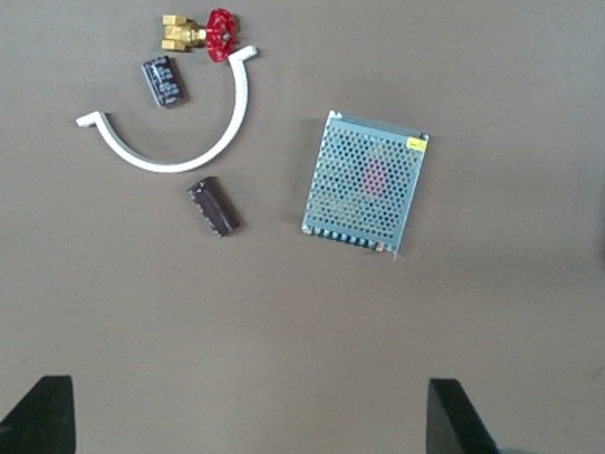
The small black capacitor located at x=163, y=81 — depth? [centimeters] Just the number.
58.9
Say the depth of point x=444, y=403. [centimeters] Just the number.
13.8
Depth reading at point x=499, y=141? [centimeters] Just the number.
61.2
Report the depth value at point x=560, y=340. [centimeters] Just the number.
65.6
